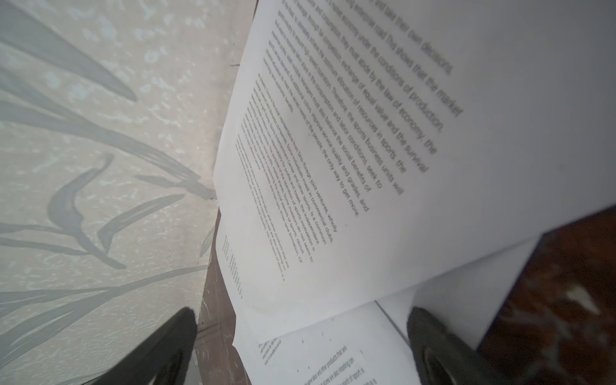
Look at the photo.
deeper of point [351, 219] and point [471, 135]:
point [351, 219]
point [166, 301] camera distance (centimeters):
48.7
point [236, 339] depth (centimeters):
28.7
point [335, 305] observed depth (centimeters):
13.2
